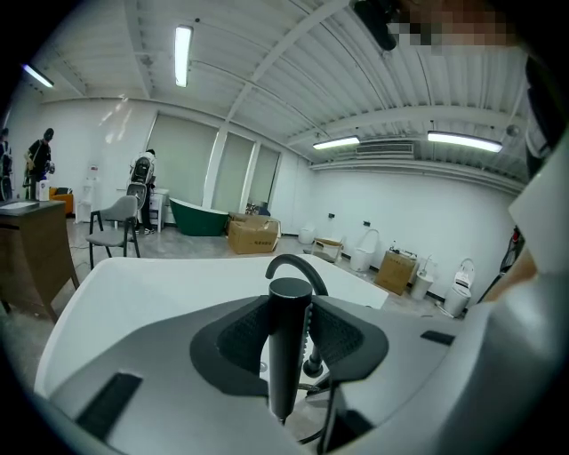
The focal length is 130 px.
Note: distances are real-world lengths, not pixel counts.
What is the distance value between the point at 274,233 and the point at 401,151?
10.188ft

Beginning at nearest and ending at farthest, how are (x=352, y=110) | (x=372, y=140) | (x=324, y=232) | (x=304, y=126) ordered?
(x=352, y=110) < (x=372, y=140) < (x=304, y=126) < (x=324, y=232)

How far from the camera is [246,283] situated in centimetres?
76.6

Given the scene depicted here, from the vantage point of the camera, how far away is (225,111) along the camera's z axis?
2.398 m

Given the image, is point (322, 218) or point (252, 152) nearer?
point (252, 152)

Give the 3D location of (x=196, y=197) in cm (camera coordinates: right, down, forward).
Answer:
(-228.2, -80.7, 290.2)

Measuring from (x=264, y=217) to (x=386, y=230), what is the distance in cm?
293.4

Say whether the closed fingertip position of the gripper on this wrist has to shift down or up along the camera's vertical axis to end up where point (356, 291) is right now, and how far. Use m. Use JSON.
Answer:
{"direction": "down", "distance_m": 0.362}

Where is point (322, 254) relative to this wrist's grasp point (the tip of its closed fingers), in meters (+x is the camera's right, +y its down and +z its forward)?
(0.445, 0.274, 1.655)

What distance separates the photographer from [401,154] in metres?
2.125

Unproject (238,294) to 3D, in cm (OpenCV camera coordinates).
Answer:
(-29.1, 37.7, 71.8)

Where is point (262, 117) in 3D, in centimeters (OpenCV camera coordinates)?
(-61.4, -268.7, 263.2)

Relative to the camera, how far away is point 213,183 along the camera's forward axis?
118.54 inches

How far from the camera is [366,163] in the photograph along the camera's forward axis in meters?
2.929

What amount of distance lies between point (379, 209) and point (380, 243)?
868 mm

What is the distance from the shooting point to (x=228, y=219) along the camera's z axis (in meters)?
2.951

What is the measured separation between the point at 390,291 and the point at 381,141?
301.8cm

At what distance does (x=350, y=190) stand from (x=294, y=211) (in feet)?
6.429

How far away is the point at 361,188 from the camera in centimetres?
347.4

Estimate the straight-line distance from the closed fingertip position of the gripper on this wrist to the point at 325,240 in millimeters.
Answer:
1519

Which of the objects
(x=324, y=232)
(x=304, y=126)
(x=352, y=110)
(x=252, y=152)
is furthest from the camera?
(x=324, y=232)

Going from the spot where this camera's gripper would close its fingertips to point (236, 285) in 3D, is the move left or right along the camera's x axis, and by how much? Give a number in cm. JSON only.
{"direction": "left", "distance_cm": 31.2}

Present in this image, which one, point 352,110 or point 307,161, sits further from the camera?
point 307,161

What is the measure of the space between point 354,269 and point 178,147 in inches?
195.22

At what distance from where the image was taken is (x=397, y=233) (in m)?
2.694

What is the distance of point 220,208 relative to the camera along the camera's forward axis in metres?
3.313

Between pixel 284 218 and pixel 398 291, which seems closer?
pixel 398 291
